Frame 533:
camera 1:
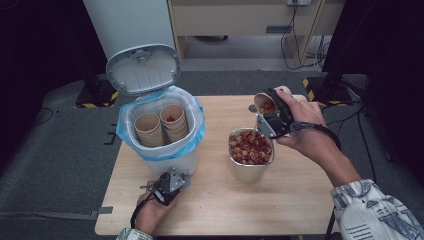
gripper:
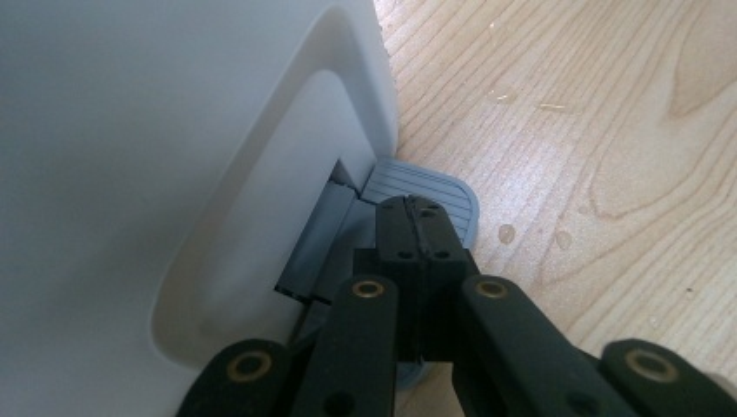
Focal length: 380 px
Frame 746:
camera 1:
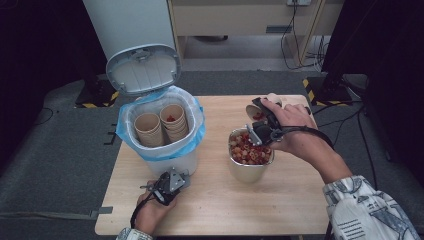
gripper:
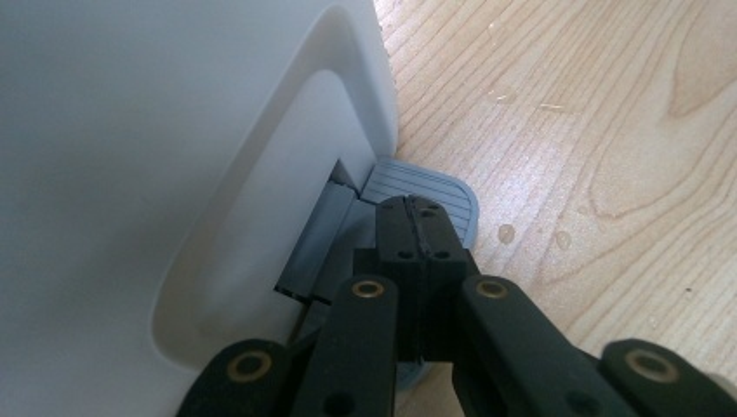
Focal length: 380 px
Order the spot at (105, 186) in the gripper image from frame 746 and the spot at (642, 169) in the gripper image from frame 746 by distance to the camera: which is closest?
the spot at (105, 186) in the gripper image from frame 746
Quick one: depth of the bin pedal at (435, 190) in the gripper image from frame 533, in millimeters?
approx. 120 millimeters
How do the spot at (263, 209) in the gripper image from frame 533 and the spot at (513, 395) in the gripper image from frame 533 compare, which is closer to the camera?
the spot at (513, 395) in the gripper image from frame 533
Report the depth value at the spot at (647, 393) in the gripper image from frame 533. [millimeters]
approx. 49 millimeters
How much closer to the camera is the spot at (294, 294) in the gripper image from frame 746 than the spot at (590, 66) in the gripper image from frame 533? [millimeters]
45 millimeters
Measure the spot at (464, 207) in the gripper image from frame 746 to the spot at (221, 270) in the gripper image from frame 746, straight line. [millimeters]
approx. 75 millimeters
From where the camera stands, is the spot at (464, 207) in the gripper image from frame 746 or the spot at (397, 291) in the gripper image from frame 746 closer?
the spot at (397, 291) in the gripper image from frame 746
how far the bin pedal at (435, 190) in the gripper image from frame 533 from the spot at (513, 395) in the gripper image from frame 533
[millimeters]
approx. 77 millimeters
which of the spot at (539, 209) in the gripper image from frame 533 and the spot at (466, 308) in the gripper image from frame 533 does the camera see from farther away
the spot at (539, 209) in the gripper image from frame 533
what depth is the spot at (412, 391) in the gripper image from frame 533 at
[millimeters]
approx. 102 millimeters
